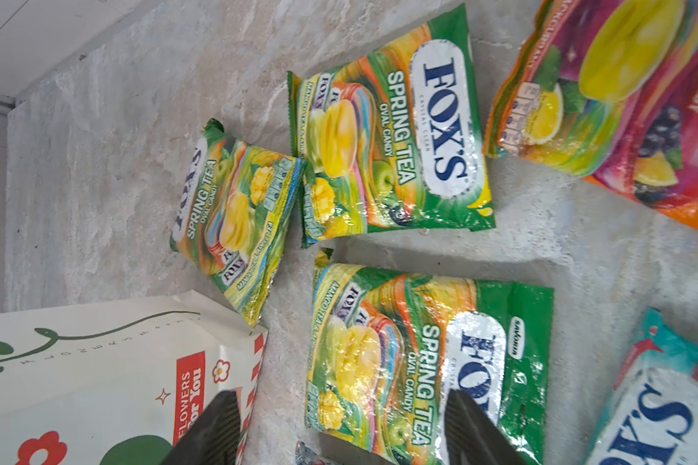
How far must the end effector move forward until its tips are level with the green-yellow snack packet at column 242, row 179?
Approximately 21.6cm.
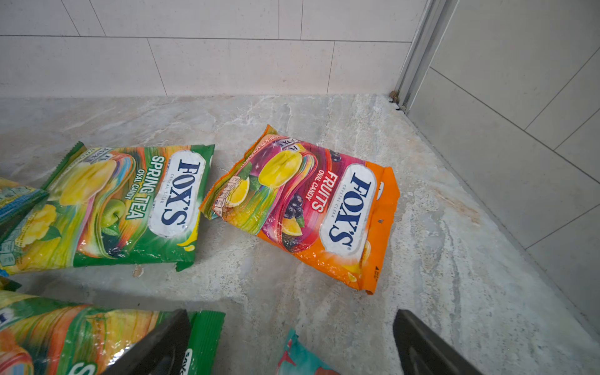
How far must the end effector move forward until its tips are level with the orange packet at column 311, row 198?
Approximately 10.4cm.
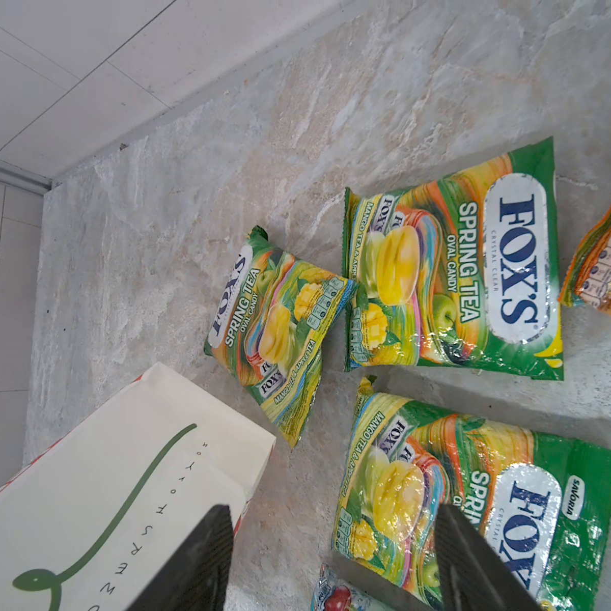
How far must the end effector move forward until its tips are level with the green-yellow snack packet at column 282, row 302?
Approximately 20.7cm.
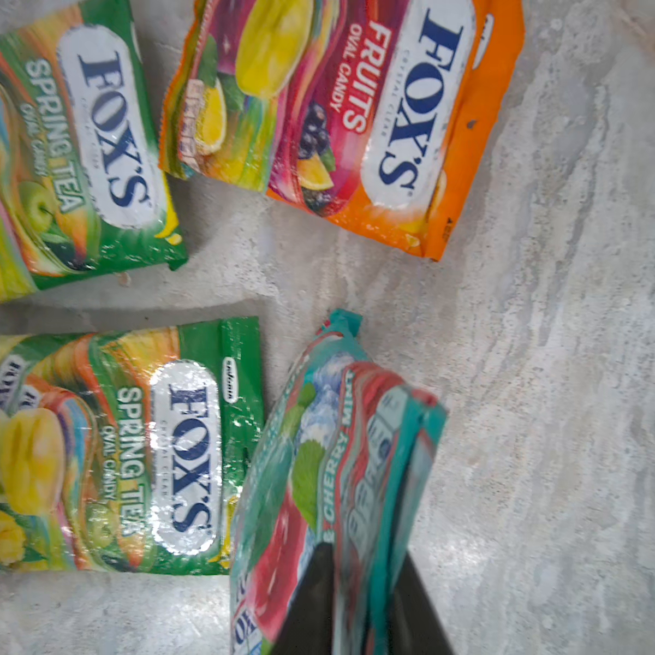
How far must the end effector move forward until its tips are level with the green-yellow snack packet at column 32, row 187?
Approximately 14.1cm.
